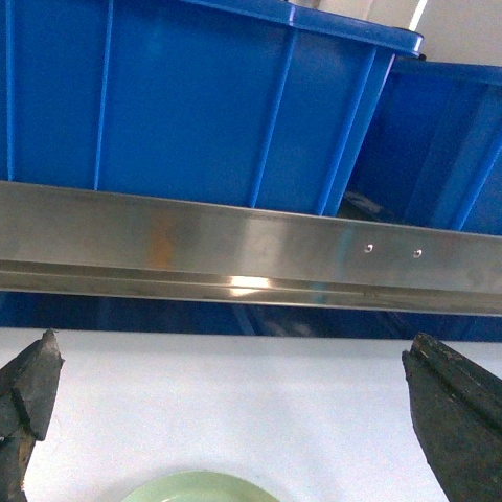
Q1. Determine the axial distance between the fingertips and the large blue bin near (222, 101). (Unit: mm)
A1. 265 millimetres

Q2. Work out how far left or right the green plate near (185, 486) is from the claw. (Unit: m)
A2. left: 0.014 metres

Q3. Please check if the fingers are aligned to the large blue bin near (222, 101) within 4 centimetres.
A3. yep

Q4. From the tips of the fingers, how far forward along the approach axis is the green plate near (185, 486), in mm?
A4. 114 millimetres

